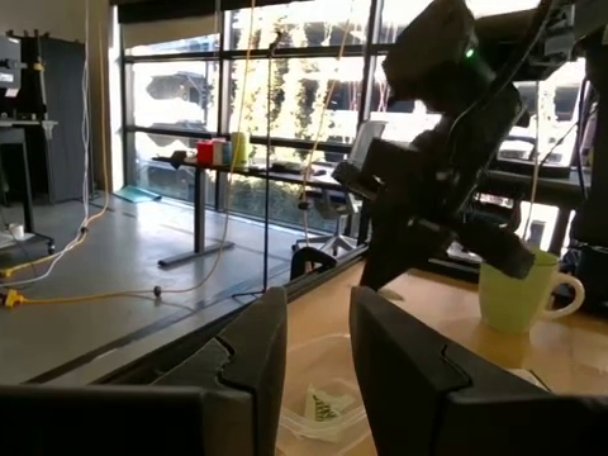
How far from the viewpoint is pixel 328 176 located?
2.251 m

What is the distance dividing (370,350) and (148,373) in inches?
14.09

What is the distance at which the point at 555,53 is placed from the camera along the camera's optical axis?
337 mm

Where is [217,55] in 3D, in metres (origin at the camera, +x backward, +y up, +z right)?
(-3.882, 1.661, -0.839)

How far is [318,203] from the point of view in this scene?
9.745 ft

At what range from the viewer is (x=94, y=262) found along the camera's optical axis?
2.687 meters

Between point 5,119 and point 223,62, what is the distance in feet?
6.641

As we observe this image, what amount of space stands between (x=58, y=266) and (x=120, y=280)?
50.1 centimetres

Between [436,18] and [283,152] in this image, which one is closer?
[436,18]

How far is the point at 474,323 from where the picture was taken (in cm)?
58.6

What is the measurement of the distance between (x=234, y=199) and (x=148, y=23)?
7.004ft

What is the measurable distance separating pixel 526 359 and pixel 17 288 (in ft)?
8.525

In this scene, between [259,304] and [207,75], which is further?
[207,75]

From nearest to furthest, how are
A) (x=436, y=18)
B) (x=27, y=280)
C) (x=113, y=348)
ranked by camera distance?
(x=436, y=18) → (x=113, y=348) → (x=27, y=280)

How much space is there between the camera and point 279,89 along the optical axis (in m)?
3.668

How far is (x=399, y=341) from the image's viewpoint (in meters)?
0.074

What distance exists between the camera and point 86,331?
1.902 m

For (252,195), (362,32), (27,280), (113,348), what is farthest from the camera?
(252,195)

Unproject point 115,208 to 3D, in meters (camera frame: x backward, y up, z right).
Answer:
(-4.033, 0.201, -1.924)

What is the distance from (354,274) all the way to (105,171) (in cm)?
438.8

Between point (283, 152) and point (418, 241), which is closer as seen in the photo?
point (418, 241)

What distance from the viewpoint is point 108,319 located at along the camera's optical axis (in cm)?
201.3

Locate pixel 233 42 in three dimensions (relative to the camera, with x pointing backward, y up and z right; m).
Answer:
(-3.801, 1.739, -0.665)
